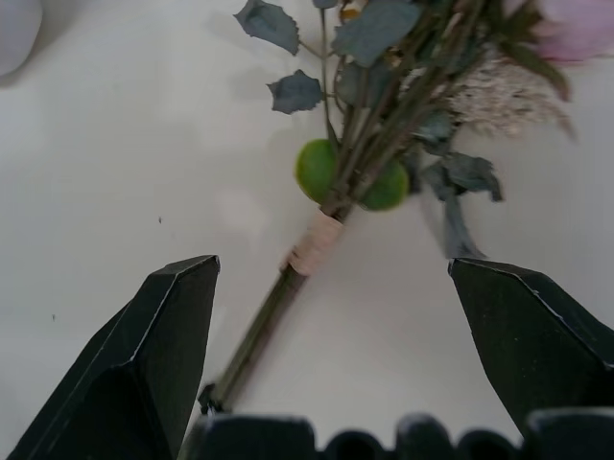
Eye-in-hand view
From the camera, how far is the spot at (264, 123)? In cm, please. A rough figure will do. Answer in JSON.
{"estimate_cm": 19}
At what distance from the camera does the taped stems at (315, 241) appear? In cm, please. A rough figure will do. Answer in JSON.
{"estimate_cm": 17}
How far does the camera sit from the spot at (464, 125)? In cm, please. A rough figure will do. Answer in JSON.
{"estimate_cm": 20}
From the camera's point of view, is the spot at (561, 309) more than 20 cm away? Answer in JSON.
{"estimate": false}
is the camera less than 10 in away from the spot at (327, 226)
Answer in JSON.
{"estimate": true}
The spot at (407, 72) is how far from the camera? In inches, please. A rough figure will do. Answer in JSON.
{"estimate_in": 6}
